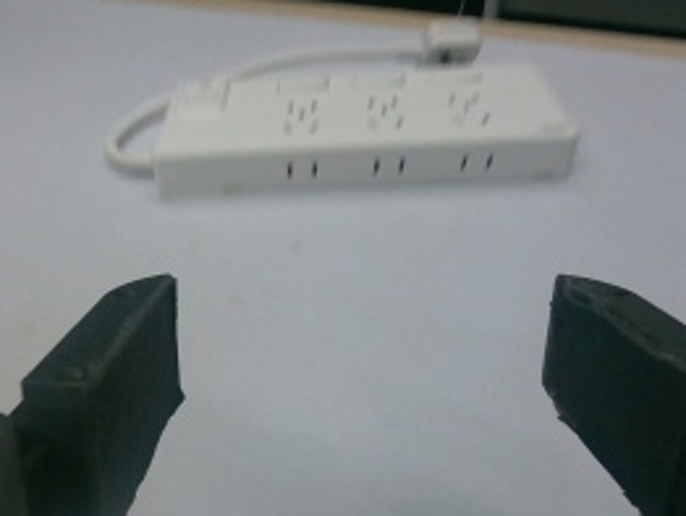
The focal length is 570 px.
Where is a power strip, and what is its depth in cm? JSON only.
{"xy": [435, 124], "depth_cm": 29.1}
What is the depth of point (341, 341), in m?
0.22
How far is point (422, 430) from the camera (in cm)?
19.1
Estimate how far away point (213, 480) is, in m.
0.18
